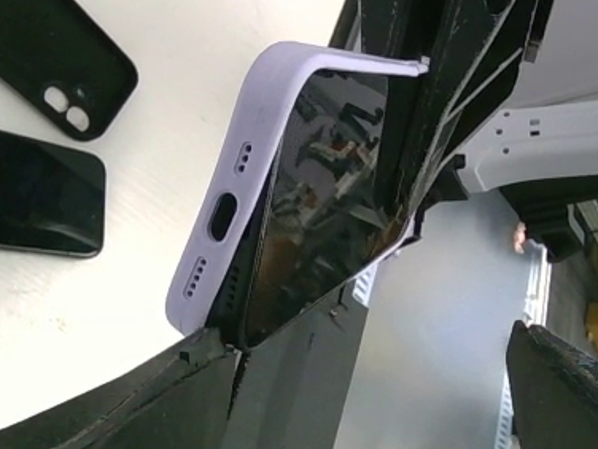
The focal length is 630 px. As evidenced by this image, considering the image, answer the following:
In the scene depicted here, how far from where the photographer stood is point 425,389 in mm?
701

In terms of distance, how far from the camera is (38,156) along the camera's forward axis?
1.327ft

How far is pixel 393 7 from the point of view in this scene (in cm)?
21.7

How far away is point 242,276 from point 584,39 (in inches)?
27.04

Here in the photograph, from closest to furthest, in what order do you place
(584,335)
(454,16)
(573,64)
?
1. (454,16)
2. (573,64)
3. (584,335)

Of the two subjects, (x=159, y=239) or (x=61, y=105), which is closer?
(x=61, y=105)

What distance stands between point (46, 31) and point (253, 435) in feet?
1.093

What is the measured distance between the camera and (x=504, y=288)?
897 millimetres

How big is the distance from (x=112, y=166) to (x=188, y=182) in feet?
0.229

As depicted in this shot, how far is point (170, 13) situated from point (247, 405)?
1.050ft

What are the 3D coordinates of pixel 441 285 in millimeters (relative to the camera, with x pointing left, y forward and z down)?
(-179, 767, 77)

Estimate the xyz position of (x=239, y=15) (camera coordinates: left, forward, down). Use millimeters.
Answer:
(51, 574, -185)

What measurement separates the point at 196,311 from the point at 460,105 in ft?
0.456

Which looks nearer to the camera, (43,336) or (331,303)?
(43,336)

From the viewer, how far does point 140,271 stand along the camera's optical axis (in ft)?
1.527

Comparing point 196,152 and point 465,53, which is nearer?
point 465,53

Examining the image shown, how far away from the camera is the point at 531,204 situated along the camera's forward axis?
93.2 centimetres

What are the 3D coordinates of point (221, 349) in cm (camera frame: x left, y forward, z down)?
(1.7, 14.1, 2.8)

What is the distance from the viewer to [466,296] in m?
0.809

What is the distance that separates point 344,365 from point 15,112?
36.1 centimetres

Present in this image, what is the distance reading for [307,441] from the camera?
1.826 feet

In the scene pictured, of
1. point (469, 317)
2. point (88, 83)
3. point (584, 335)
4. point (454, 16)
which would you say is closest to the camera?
point (454, 16)

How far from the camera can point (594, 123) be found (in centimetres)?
46.6
